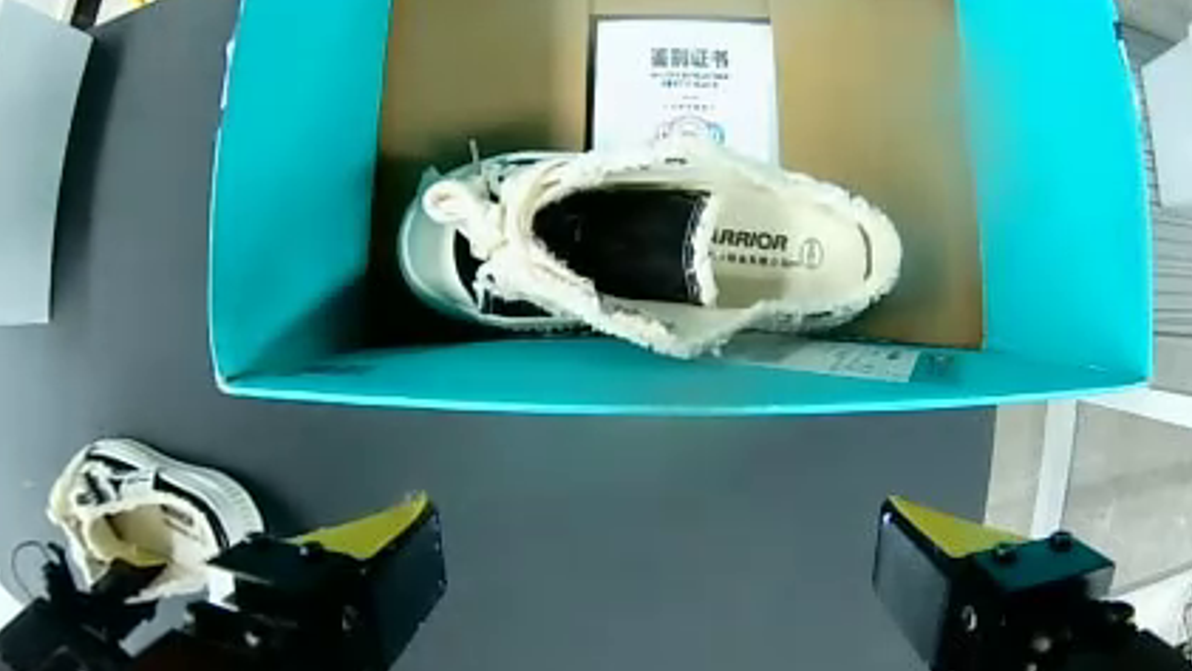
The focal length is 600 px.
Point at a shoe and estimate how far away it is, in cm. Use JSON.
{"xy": [680, 244], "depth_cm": 27.3}
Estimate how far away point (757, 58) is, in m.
0.346
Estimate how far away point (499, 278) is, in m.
0.270
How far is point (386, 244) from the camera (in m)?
0.342
